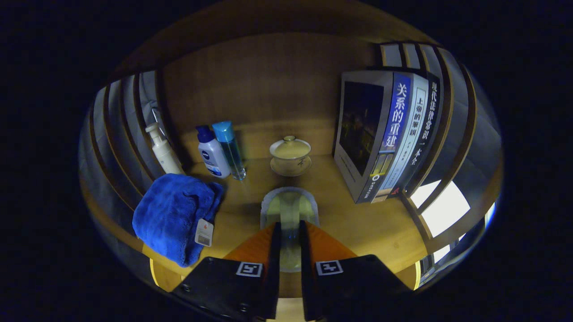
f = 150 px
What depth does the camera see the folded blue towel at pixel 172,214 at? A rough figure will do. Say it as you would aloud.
Fifteen centimetres.
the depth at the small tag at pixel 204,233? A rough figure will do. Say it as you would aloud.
Eighteen centimetres.
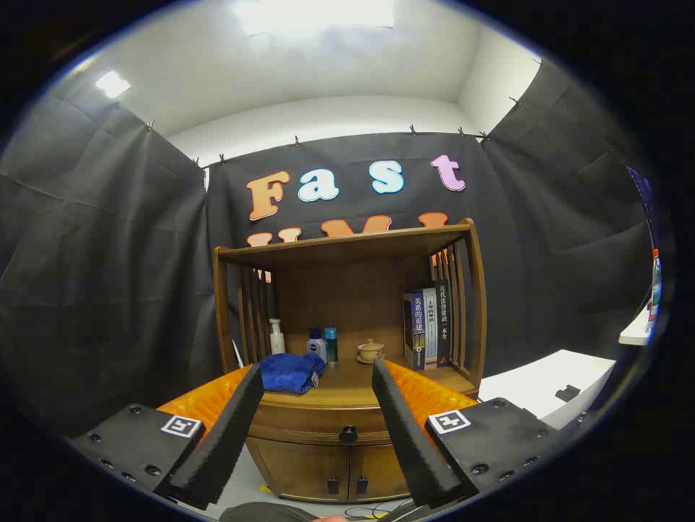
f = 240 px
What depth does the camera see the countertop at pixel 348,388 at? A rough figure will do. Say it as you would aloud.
Fifty-two centimetres.
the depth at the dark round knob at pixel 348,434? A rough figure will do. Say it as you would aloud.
Thirty-eight centimetres.
